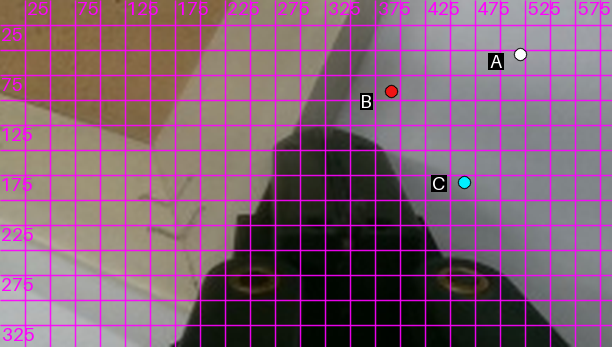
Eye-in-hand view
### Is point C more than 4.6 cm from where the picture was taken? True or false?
true

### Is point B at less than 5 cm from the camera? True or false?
false

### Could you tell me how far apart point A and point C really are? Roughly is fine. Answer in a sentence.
The segment joining point A and point C has a length of 3 cm.

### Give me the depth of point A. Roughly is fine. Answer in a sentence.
Along the camera's viewing axis, point A is 12 cm out.

